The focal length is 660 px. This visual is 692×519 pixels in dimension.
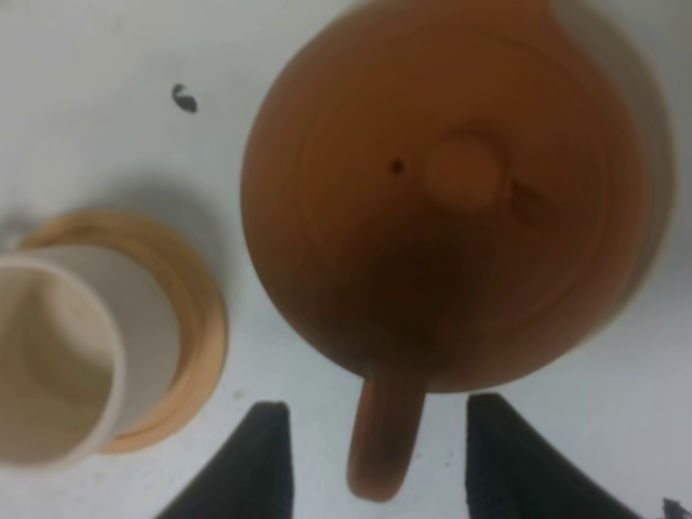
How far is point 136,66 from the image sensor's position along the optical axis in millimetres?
194

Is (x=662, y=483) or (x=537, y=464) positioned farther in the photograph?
(x=662, y=483)

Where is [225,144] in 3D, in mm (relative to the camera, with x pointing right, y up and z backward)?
(-36, 34, -192)

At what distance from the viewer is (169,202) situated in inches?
7.66

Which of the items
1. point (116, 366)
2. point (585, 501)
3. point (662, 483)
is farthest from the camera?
point (662, 483)

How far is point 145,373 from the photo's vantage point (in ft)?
0.544

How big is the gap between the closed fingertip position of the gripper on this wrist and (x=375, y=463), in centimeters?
1.8

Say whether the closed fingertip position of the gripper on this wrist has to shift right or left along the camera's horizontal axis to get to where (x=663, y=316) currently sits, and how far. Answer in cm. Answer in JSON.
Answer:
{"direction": "right", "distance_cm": 8.5}

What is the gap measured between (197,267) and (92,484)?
76 mm

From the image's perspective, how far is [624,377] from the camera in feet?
0.617

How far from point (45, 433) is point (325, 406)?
7.6 cm

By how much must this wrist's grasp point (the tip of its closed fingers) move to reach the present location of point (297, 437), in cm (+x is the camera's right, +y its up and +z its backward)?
(-1.8, -2.3, -7.7)

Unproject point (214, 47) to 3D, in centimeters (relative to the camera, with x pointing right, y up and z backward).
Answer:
(-3.9, 6.2, -19.1)

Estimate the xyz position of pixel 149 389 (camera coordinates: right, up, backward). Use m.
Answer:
(-0.051, -0.033, -0.172)

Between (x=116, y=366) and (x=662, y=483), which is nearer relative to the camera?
(x=116, y=366)

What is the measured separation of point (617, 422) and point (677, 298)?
0.126ft

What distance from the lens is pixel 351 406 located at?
0.195 m

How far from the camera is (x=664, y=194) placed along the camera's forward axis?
0.600 ft

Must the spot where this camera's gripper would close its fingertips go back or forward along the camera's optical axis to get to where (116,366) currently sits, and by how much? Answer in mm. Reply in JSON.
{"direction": "forward", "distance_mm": 34}

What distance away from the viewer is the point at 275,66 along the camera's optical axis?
189 millimetres

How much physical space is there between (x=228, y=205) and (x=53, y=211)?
0.176 ft

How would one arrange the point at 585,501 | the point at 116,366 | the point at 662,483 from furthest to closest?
the point at 662,483
the point at 116,366
the point at 585,501

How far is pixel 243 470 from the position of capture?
92 mm

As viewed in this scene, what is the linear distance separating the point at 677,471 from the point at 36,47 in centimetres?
22.3

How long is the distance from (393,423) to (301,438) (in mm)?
69

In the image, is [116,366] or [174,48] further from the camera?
[174,48]

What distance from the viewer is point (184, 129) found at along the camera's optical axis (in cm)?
19.3
